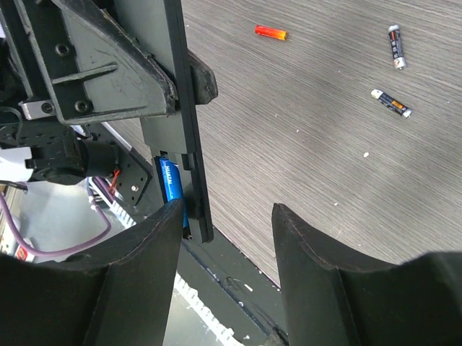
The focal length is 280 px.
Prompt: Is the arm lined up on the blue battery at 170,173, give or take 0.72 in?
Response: No.

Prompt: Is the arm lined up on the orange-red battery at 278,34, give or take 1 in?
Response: No.

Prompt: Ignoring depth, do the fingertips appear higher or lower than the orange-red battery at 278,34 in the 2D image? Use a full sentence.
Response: The fingertips are lower in the 2D image.

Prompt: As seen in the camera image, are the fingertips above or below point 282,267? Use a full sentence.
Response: In the camera image, the fingertips are above point 282,267.

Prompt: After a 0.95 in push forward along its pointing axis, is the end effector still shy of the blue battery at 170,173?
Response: No.

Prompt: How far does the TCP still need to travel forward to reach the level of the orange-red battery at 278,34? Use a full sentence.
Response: Projected onto the approach axis, the distance from the fingertips to the orange-red battery at 278,34 comes to 25.9 cm.

